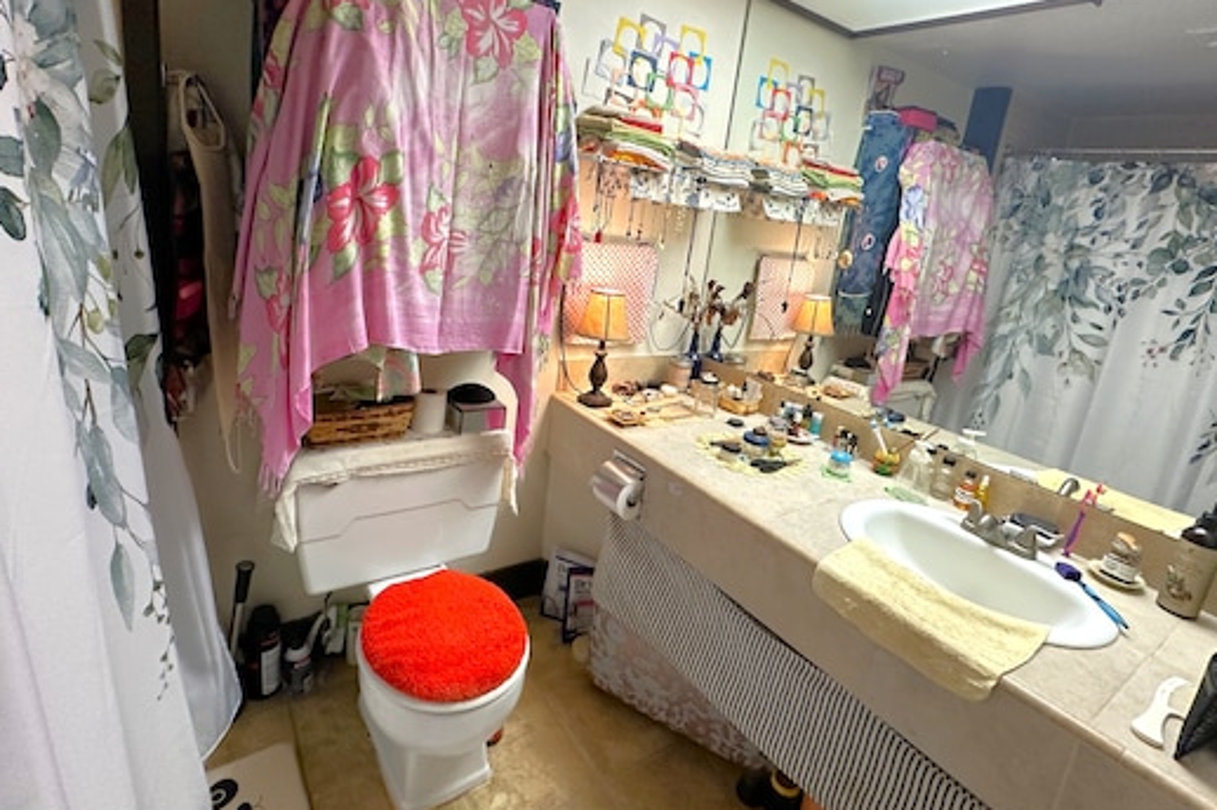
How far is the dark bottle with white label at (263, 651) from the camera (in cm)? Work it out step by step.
Edges: (260, 604), (262, 699)
Real size parallel to the image plane ~ 27.0 cm
Size in the image = sqrt((262 - 260)**2 + (699 - 604)**2) = 95 px
Focal length ~ 560 px
Depth = focal length * real size / size in the image = 560 * 27.0 / 95 = 159.2 cm
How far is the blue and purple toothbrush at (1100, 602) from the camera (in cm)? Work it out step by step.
Edges: (1056, 561), (1128, 627)
Real size parallel to the image plane ~ 19.5 cm
Size in the image = sqrt((1128 - 1056)**2 + (627 - 561)**2) = 98 px
Depth = focal length * real size / size in the image = 560 * 19.5 / 98 = 111.4 cm
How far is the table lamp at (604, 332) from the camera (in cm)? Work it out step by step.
Edges: (607, 288), (600, 409)
Real size parallel to the image plane ~ 38.6 cm
Size in the image = sqrt((607 - 600)**2 + (409 - 288)**2) = 121 px
Depth = focal length * real size / size in the image = 560 * 38.6 / 121 = 178.6 cm
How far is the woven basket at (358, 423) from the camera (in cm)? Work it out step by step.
Edges: (312, 420), (413, 420)
Real size parallel to the image plane ~ 25.0 cm
Size in the image = 413 - 312 = 101 px
Depth = focal length * real size / size in the image = 560 * 25.0 / 101 = 138.6 cm
